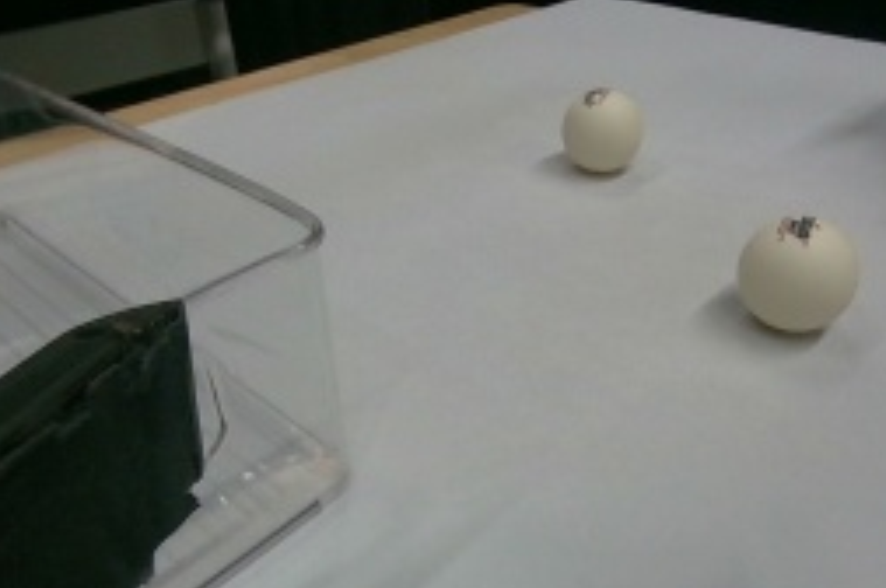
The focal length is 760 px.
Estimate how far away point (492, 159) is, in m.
0.395
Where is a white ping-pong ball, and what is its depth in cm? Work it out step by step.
Position in the image: (796, 260)
Opposite edges: (740, 274), (859, 274)
Span in pixels = 859 - 740 = 119 px
Real span ≈ 3.8 cm
Distance from the camera = focal length × real span / span in pixels = 760 × 3.8 / 119 = 24.3 cm
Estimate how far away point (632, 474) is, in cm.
21.3
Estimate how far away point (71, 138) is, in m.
0.250
